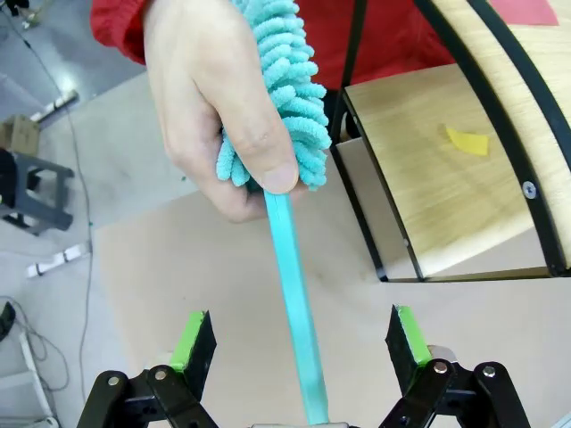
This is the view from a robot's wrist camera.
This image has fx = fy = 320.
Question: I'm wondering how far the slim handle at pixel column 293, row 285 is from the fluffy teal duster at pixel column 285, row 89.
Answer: 85 mm

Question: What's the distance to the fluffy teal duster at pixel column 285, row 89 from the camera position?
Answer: 133 mm

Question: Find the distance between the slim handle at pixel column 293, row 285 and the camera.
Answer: 138 mm

